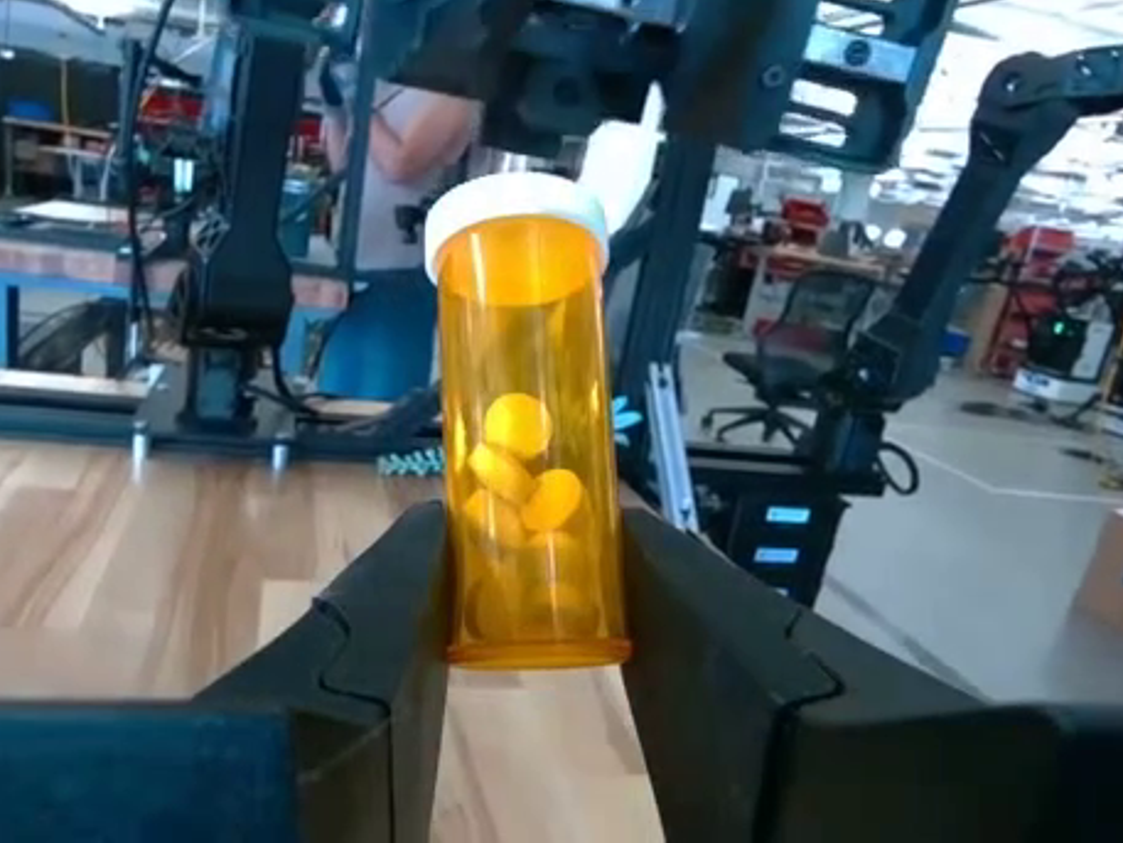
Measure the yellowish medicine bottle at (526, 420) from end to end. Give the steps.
Actual span ≈ 6.4 cm
Endpoints: (512, 173), (540, 666)
Span in pixels = √((540 - 512)² + (666 - 173)²) = 494 px
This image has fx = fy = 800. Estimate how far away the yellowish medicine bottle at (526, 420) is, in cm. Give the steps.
Depth = focal length × actual span / span in pixels = 800 × 6.4 / 494 = 10.4 cm
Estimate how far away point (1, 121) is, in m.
4.30
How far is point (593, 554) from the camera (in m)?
0.09
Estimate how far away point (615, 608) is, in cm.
9.2
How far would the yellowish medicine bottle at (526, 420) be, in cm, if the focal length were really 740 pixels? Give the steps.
Depth = focal length × actual span / span in pixels = 740 × 6.4 / 494 = 9.6 cm
